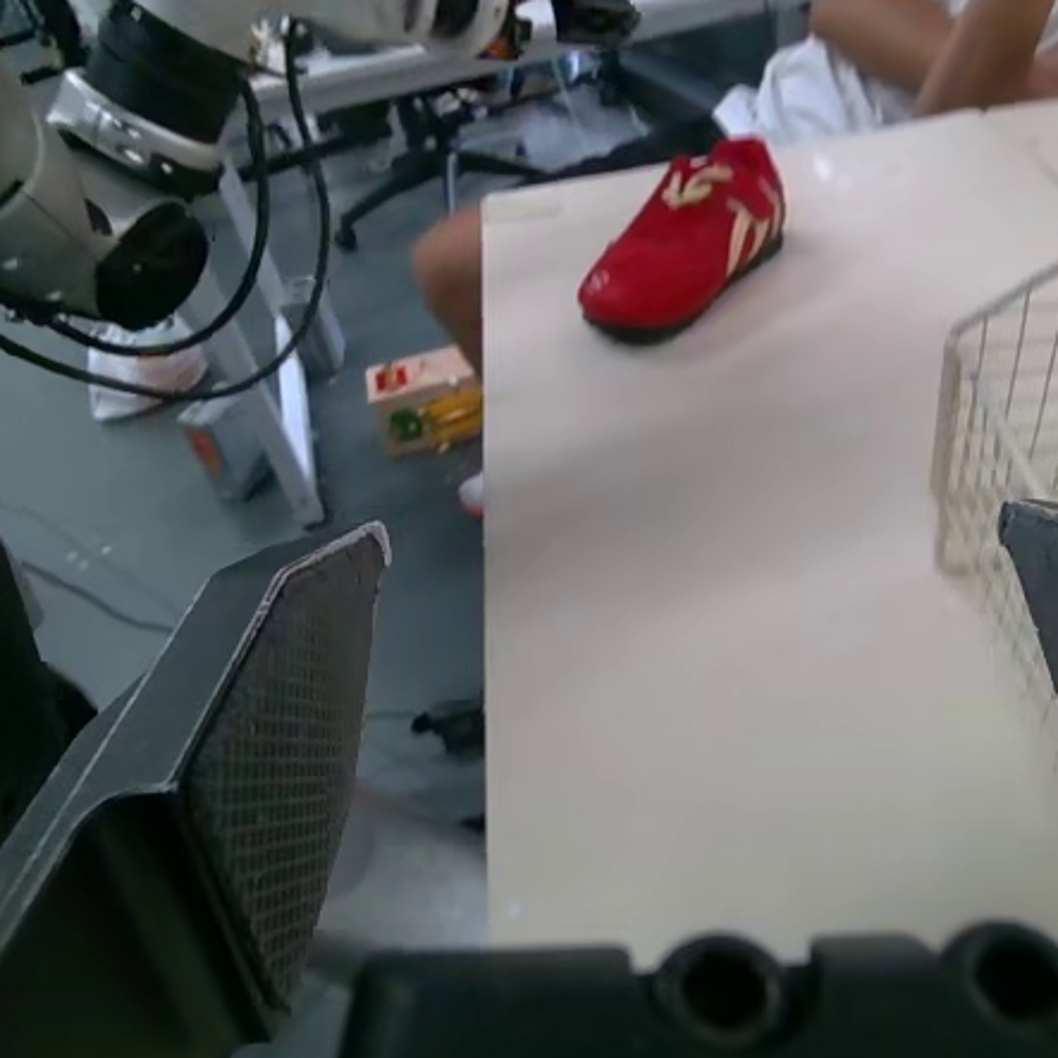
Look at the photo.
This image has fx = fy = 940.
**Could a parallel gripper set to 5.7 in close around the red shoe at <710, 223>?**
yes

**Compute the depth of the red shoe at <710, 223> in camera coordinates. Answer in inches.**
Approximately 20.7 in.

